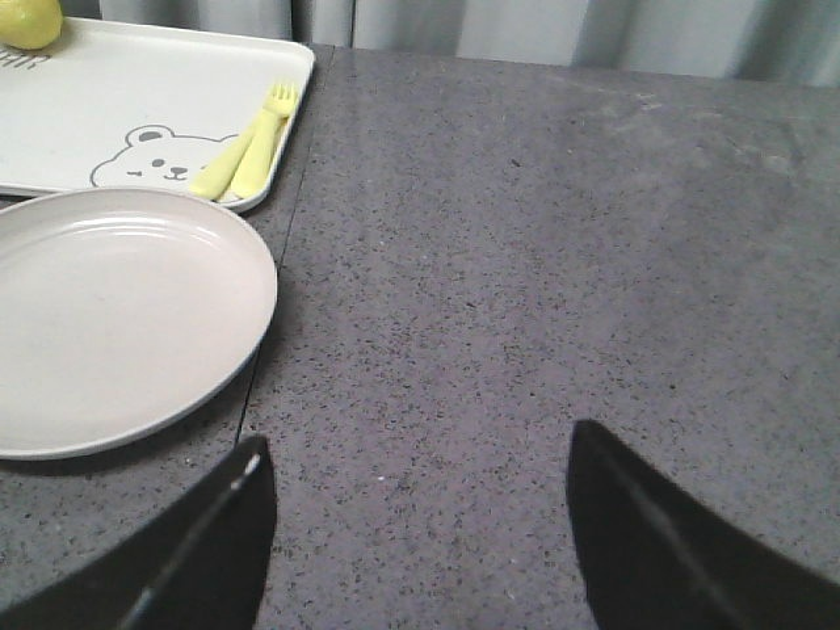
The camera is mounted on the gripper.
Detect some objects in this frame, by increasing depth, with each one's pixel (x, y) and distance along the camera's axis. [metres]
1. white plate: [124, 310]; 0.378 m
2. yellow fork: [252, 172]; 0.469 m
3. white tray: [106, 103]; 0.534 m

